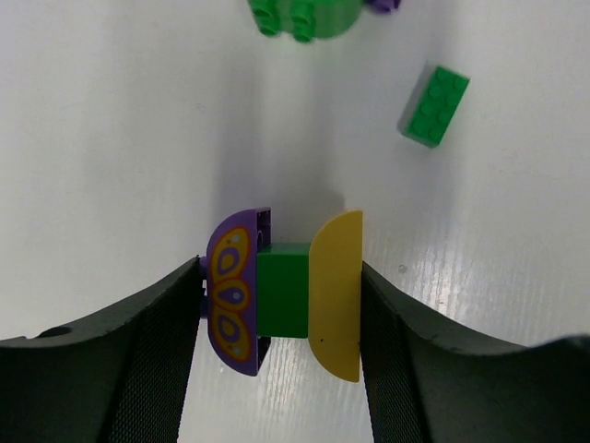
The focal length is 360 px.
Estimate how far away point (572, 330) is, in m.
0.159
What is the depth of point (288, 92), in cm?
16.1
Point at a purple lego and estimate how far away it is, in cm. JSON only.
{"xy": [242, 234], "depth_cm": 13.2}
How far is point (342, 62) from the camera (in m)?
0.158
